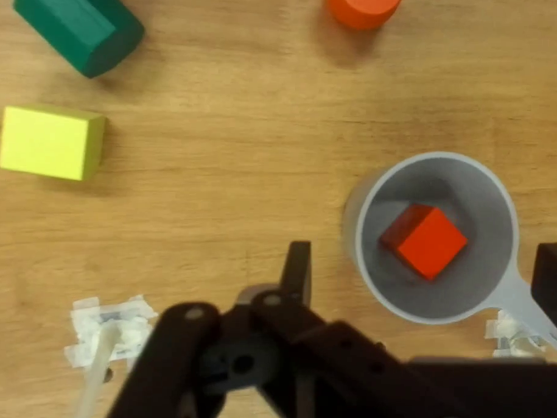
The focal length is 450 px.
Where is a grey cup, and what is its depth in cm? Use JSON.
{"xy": [486, 262], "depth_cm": 24.5}
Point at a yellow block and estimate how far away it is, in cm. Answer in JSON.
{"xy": [44, 142], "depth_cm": 20.4}
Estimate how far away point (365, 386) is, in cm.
8.0
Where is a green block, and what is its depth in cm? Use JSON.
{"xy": [83, 31], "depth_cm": 19.5}
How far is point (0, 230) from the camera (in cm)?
23.0
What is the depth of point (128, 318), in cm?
24.7
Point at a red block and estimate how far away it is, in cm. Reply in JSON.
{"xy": [433, 244], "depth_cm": 24.7}
